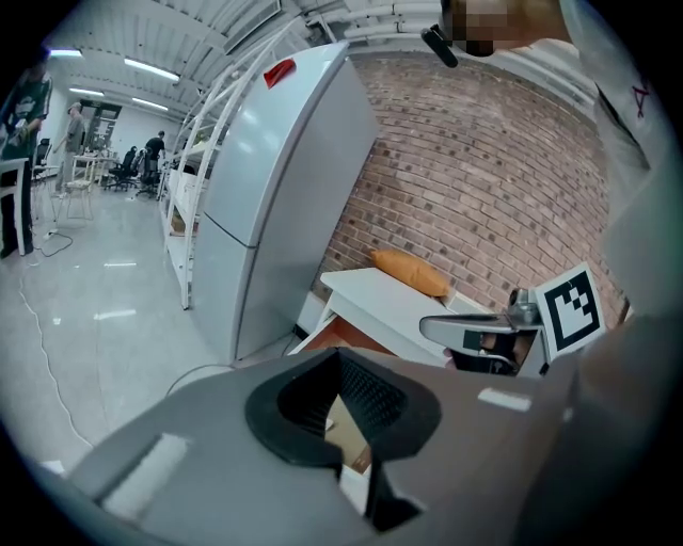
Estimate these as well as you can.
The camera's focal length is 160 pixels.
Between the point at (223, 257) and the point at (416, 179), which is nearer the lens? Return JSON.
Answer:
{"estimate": "point at (223, 257)"}
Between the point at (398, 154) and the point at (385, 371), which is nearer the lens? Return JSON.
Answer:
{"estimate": "point at (385, 371)"}
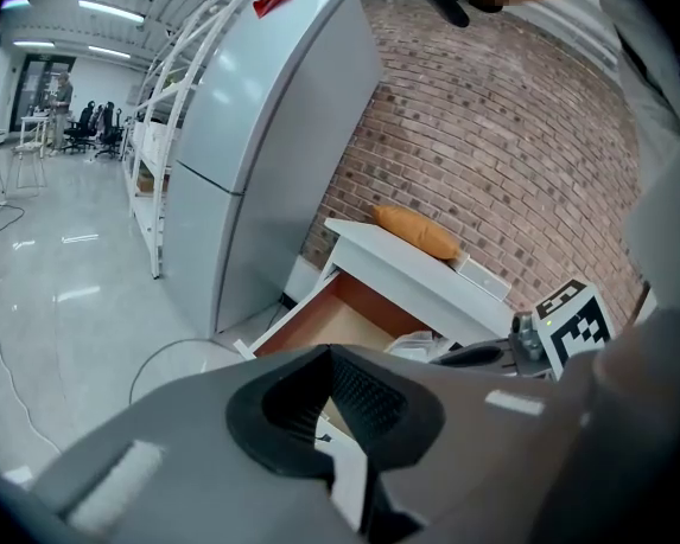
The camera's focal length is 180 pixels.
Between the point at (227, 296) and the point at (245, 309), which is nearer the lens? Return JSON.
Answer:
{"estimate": "point at (227, 296)"}
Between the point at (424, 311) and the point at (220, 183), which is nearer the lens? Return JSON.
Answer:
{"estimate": "point at (424, 311)"}
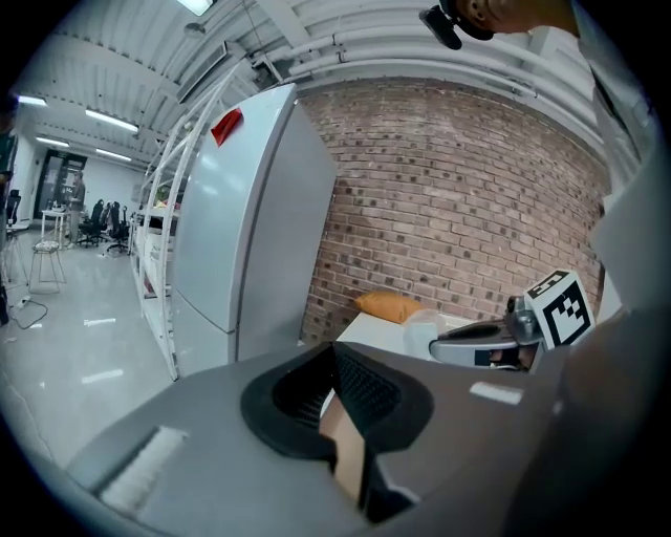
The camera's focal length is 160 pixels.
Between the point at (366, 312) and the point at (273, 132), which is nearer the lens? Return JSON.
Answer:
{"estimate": "point at (273, 132)"}
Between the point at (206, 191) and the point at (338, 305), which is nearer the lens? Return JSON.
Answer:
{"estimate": "point at (206, 191)"}
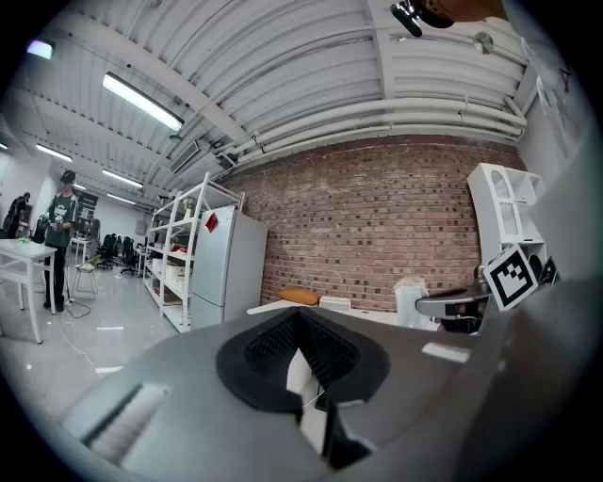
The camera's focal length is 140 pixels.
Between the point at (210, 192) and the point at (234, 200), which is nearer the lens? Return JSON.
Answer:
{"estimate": "point at (210, 192)"}
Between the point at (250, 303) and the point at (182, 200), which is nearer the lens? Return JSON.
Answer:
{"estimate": "point at (250, 303)"}
